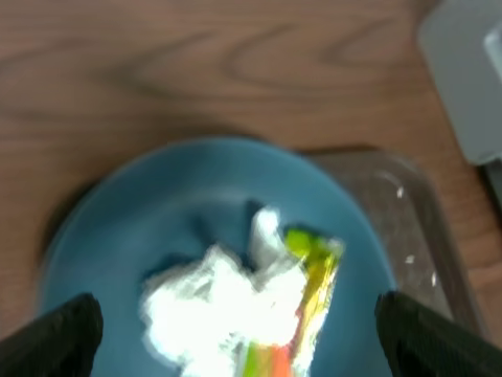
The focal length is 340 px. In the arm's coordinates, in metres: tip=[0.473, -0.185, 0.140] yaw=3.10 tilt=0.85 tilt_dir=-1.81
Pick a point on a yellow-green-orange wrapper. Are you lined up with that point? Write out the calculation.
Yellow-green-orange wrapper: pixel (305, 298)
Where the gripper would land, going straight down: (190, 315)
Gap right in the picture ≈ 0.072 m
Gap up in the picture ≈ 0.011 m
Picture right, in the arm's axes = (cos(yaw), sin(yaw)) = (cos(3.10), sin(3.10)) = (-0.999, 0.042)
Picture up, in the arm's axes = (-sin(yaw), cos(yaw)) = (-0.042, -0.999)
Move = gap right × picture right + gap up × picture up = 0.072 × (-0.999, 0.042) + 0.011 × (-0.042, -0.999) = (-0.072, -0.008) m
Goal = tip + move = (0.473, -0.185) + (-0.072, -0.008) = (0.401, -0.193) m
Distance to move = √((-0.072)² + (-0.008)²) = 0.072 m
Lined up (within 0.02 m)? 0.072 ≥ 0.02, so no
